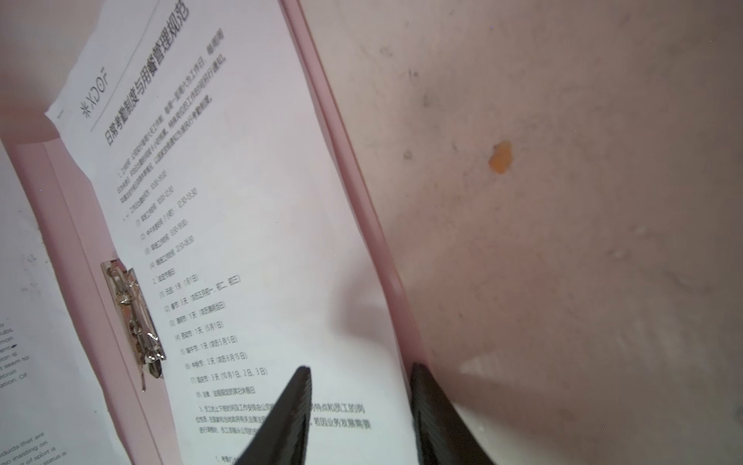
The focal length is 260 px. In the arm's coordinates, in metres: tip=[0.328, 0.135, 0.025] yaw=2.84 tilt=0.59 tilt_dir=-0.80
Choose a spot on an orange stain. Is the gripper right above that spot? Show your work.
Orange stain: at (500, 157)
Where the gripper would land: (371, 359)
Offset right in the picture ≈ 0.039 m
Offset up in the picture ≈ 0.073 m
Picture right, in the arm's axes = (cos(yaw), sin(yaw)) = (cos(2.84), sin(2.84)) = (-0.955, 0.297)
Picture up, in the arm's axes = (-sin(yaw), cos(yaw)) = (-0.297, -0.955)
Move = offset right × picture right + offset up × picture up = 0.039 × (-0.955, 0.297) + 0.073 × (-0.297, -0.955) = (-0.059, -0.058) m
Target = tip + move = (0.328, 0.135) + (-0.059, -0.058) = (0.269, 0.077) m
Distance to move = √((-0.059)² + (-0.058)²) = 0.083 m
Lined up (within 0.02 m)? 0.083 ≥ 0.02, so no
